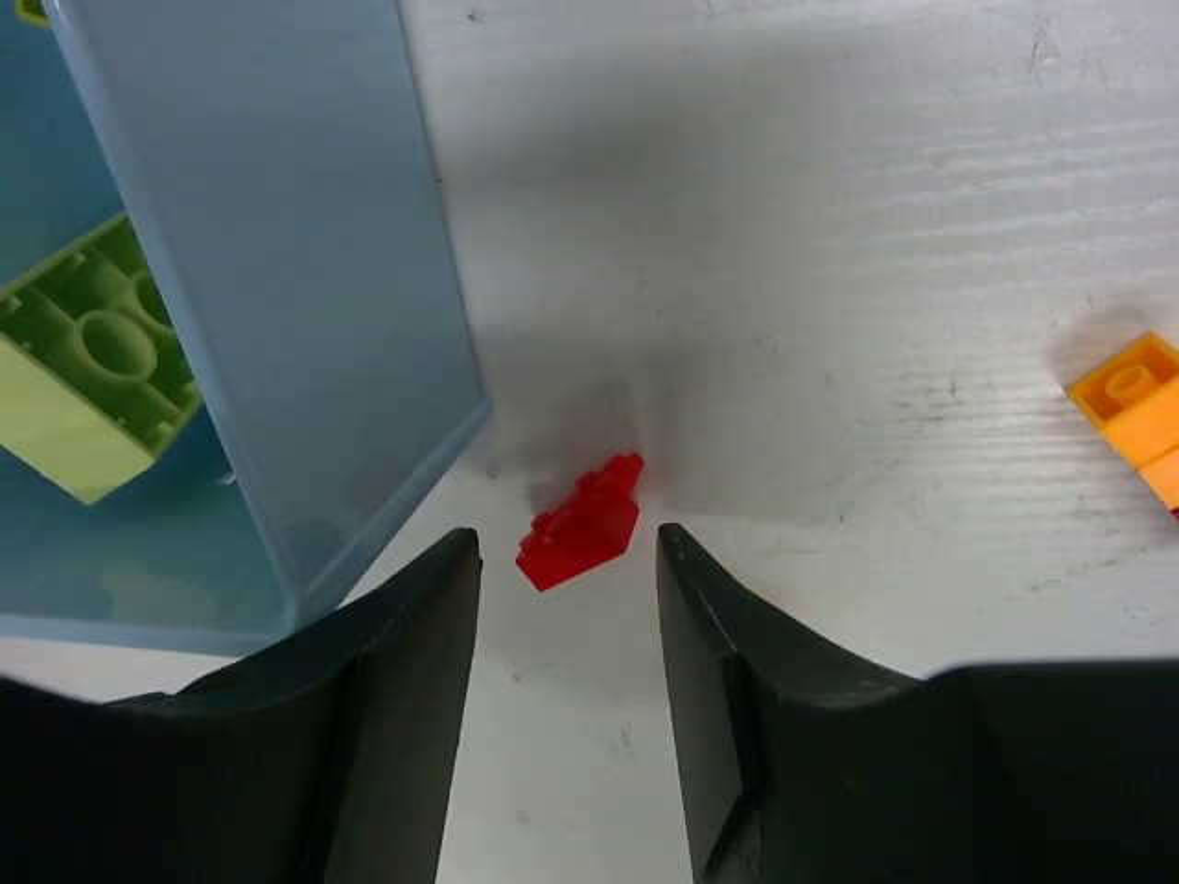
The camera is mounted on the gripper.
Query: Need depth of the orange brick near (1128, 391) from the camera. Roughly is fine.
Result: ~12 cm
Query: Find a light blue bin. Give the pixel, then the depth in cm.
Result: (279, 258), 9 cm
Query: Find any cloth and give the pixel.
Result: I can't find the cloth in this picture.
Query: Point to a white table, then give the depth in cm.
Result: (829, 221), 13 cm
Query: Find a red brick and give the pixel.
Result: (584, 525)
